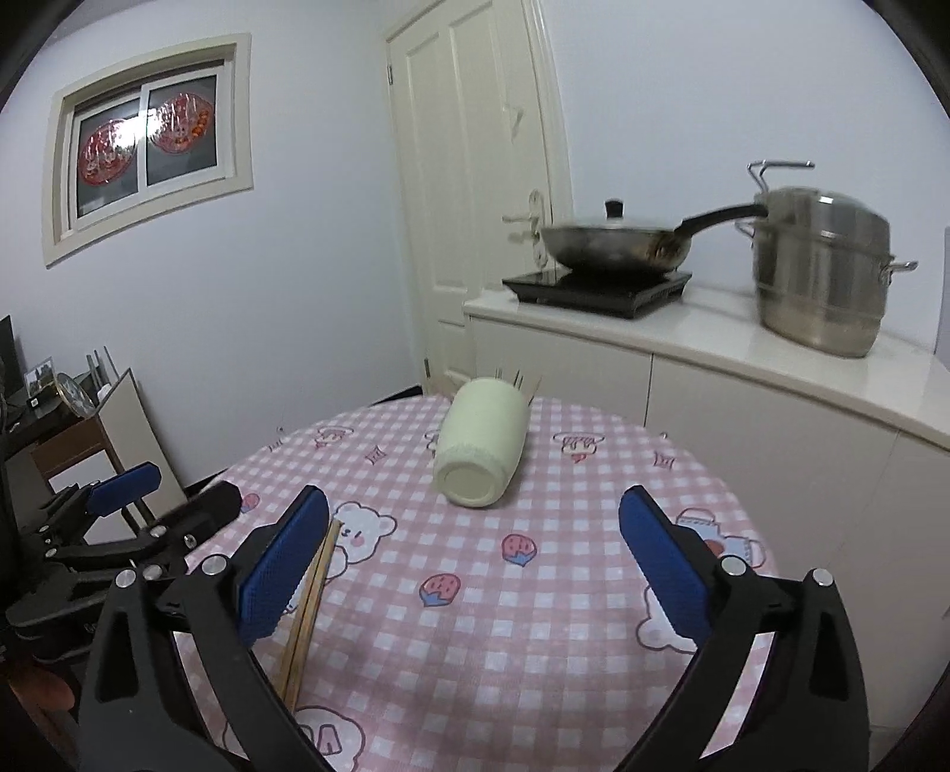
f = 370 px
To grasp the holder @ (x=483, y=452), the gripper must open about 7.3 centimeters.
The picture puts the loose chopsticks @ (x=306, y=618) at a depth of 19.8 centimeters.
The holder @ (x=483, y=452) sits 27.3 centimeters from the camera.
